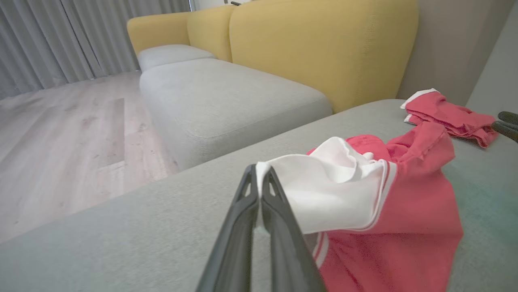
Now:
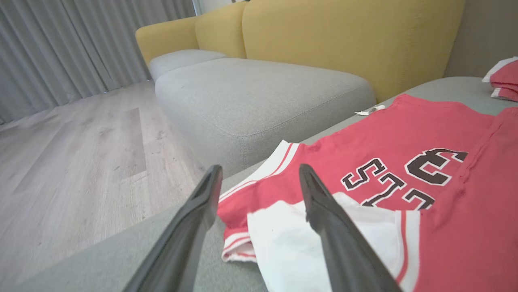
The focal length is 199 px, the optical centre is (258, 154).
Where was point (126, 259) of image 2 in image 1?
[84, 226]
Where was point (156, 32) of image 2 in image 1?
[147, 24]
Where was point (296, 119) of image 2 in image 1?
[252, 126]
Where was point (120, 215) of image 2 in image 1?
[95, 200]
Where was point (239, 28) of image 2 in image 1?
[226, 30]
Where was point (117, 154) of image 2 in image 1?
[98, 143]
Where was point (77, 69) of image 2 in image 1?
[65, 53]
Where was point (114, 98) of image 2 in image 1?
[101, 86]
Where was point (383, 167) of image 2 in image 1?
moved
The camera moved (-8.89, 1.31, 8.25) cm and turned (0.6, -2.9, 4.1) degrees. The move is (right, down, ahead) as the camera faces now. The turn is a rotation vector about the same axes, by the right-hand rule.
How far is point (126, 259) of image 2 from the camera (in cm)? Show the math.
In image 1: (84, 226)
Lens distortion: too large to triangulate
Estimated depth ~ 19.7 cm
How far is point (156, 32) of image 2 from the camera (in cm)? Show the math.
In image 1: (147, 24)
Lens distortion: small
Corrected for the turn = (147, 24) rotated by (-0.6, 2.9, -4.1) degrees = (152, 38)
Disparity in y = 38 - 32 = 6 px, too small to triangulate
Estimated depth ~ 210.4 cm
